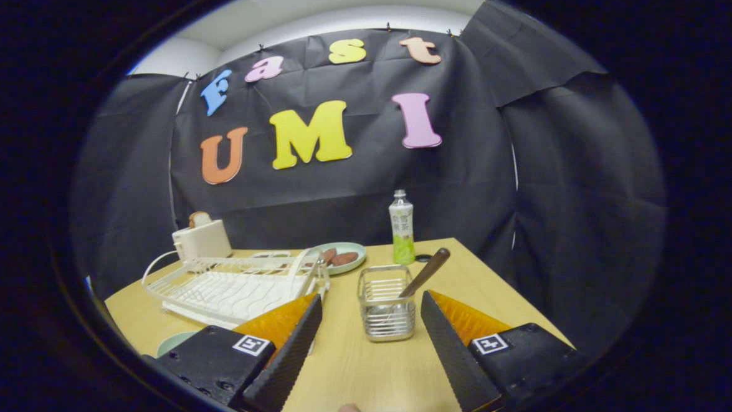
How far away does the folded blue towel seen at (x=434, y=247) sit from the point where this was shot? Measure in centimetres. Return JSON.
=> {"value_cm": null}
